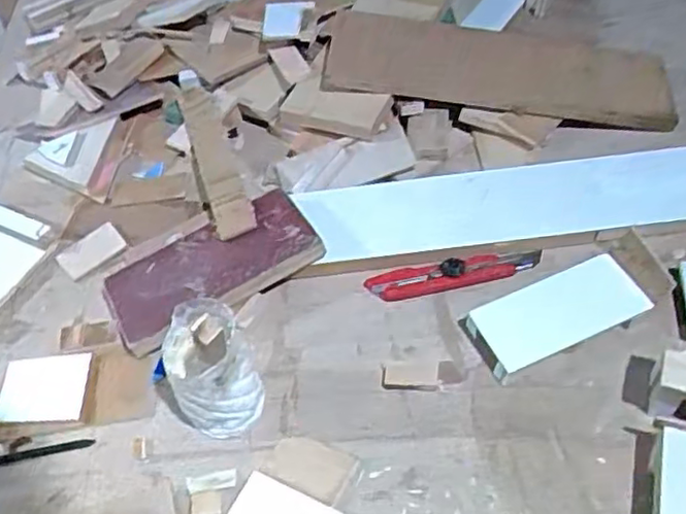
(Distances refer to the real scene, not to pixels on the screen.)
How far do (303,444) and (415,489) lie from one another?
3.71 inches

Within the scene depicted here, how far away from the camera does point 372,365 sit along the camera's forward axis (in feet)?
1.924

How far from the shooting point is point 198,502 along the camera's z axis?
0.511 m

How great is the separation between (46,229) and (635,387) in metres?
0.568

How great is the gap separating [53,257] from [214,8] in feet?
1.315

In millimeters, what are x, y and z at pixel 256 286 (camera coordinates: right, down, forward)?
(-79, 27, 615)

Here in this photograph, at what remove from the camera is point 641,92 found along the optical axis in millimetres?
761

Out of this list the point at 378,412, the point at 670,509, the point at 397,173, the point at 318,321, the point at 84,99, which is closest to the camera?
the point at 670,509

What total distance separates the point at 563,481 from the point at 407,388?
0.137 metres

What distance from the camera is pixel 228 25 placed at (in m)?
0.853

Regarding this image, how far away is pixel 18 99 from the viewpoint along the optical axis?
877mm

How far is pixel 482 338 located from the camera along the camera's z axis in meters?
0.572

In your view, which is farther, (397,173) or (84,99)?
(84,99)

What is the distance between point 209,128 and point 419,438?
17.02 inches

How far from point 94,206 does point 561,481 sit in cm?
53.6

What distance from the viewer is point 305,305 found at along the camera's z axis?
632 mm

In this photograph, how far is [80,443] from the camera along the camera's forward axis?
555 mm

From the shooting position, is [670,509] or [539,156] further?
[539,156]

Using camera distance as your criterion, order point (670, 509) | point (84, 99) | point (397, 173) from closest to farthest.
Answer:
point (670, 509), point (397, 173), point (84, 99)

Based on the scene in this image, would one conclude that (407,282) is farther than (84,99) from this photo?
No

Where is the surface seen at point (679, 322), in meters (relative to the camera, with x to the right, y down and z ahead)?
(0.286, 0.056, 0.577)

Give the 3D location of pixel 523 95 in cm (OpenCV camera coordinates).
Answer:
(19.8, -17.8, 74.4)

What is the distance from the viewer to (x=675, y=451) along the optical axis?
47.6cm
